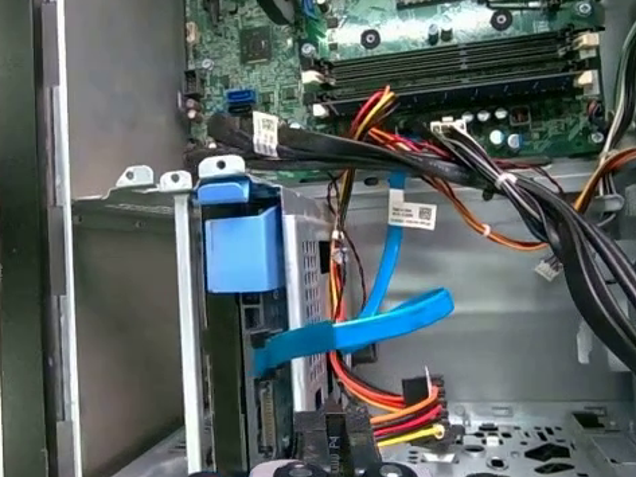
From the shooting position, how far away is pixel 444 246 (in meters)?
0.324

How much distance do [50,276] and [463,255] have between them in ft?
0.742

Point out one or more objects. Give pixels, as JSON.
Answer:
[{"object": "blue flat wire", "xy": [391, 319]}, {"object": "disk wire", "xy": [405, 402]}]

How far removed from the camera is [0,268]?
186 mm

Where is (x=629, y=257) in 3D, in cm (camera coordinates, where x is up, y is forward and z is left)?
(-0.8, 23.6, -13.6)

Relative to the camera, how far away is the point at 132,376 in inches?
10.15

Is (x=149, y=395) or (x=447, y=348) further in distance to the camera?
(x=447, y=348)

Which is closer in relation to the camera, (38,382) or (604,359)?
(38,382)

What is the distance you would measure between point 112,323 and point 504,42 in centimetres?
25.6

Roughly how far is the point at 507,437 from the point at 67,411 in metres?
0.220

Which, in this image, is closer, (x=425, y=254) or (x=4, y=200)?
(x=4, y=200)

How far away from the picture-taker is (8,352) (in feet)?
0.605

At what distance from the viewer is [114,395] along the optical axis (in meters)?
0.241

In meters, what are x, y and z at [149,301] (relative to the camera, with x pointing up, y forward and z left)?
(-0.034, 0.284, 0.090)

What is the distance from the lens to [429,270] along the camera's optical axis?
32.5cm

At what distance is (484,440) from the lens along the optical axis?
0.285 meters

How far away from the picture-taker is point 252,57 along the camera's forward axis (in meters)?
0.332

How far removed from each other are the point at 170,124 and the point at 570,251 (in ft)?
0.746
